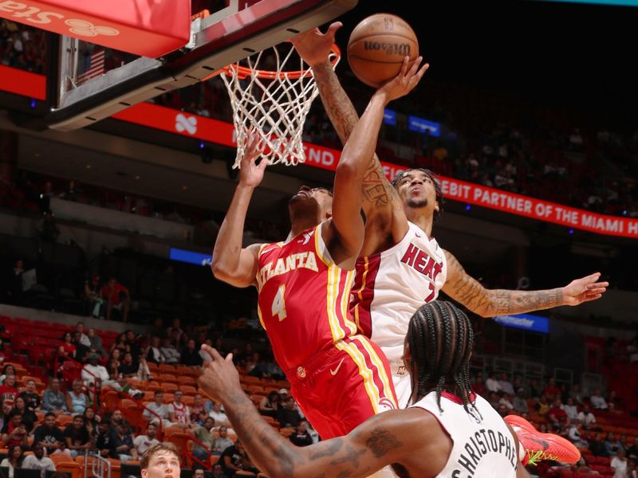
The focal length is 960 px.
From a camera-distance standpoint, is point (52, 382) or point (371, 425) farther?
point (52, 382)

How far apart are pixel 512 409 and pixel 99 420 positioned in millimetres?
9035

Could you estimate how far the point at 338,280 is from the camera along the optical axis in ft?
13.9

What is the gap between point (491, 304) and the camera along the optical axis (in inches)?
217

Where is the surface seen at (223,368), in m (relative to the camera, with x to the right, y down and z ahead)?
(-0.26, 0.35, 2.61)

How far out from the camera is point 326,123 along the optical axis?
20234 millimetres

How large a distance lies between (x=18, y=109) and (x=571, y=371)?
13770mm

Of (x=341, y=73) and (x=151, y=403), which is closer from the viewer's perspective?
(x=151, y=403)

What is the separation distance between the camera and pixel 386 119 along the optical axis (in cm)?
2303

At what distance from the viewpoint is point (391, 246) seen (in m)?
4.70

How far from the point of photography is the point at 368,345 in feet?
13.7

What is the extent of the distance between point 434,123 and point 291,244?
65.2ft

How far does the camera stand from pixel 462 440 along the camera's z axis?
2.55 meters

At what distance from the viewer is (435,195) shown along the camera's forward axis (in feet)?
17.1

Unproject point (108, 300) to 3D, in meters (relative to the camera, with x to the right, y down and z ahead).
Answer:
(-3.93, 1.15, 17.86)

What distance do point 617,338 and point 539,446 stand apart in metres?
20.3

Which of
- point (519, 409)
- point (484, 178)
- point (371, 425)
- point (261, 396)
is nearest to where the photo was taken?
point (371, 425)

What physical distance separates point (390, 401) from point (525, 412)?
15.1 meters

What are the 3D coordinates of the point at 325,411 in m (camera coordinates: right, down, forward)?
(0.03, 0.74, 4.11)

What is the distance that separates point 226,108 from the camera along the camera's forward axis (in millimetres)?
18500

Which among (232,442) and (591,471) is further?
(591,471)

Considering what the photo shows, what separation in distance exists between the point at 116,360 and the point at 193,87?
22.1ft

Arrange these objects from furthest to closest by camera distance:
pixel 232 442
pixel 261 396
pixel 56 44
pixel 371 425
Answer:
pixel 261 396 → pixel 232 442 → pixel 56 44 → pixel 371 425
